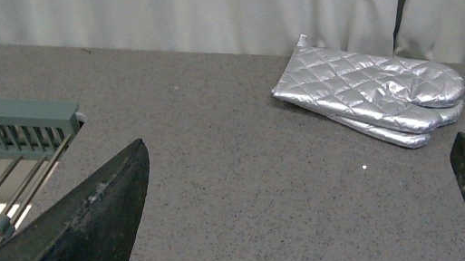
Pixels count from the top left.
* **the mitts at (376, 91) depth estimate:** 51.0 centimetres
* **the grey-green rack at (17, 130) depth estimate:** 48.9 centimetres
